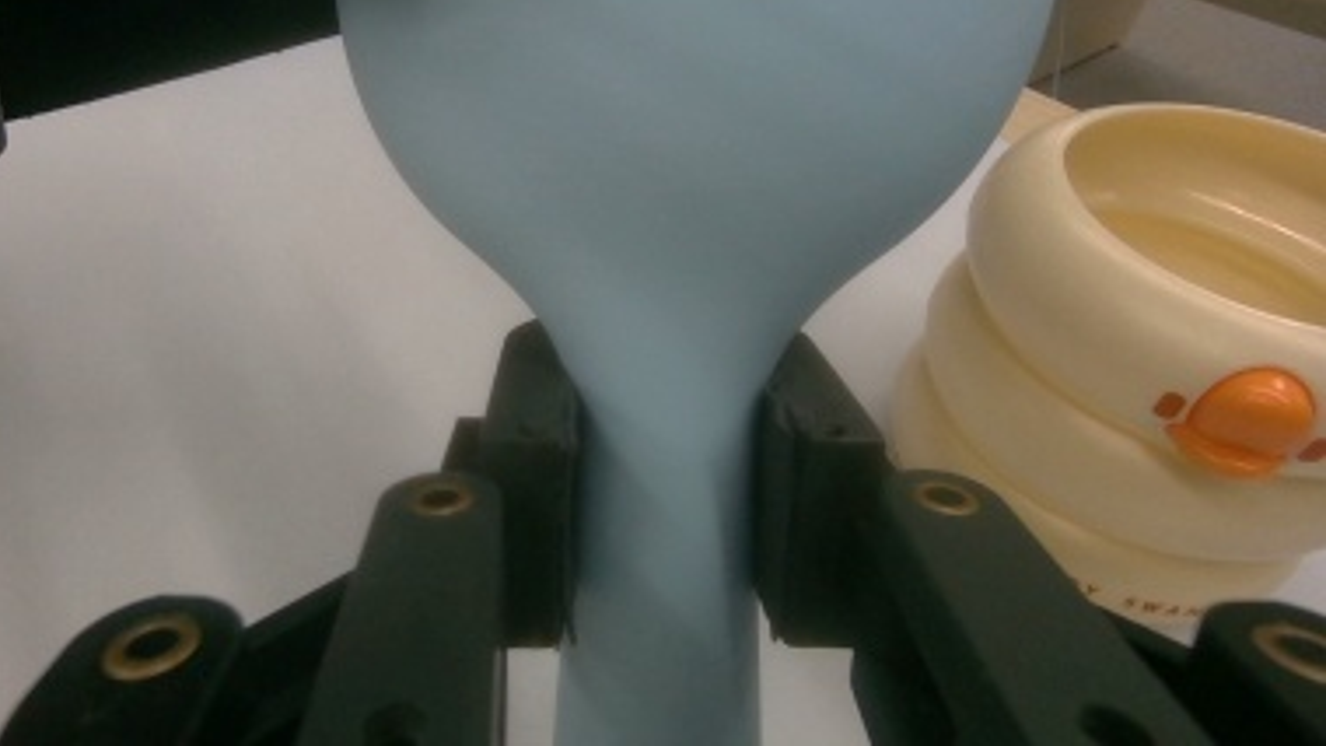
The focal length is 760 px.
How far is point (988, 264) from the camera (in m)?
0.172
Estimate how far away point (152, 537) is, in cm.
21.5
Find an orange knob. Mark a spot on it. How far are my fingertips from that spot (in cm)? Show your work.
Where the fingertips would meet: pixel (643, 370), depth: about 11.2 cm
Orange knob: pixel (1240, 432), depth: about 13.5 cm
Forward = object depth - fingertip depth = 13.5 - 11.2 = 2.3 cm
Right of the fingertips: about 10.9 cm
Down from the fingertips: about 1.3 cm
Straight-line distance = sqrt(forward^2 + right^2 + down^2) = sqrt(2.3^2 + 10.9^2 + 1.3^2) = 11.2 cm
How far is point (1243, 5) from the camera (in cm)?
121.6
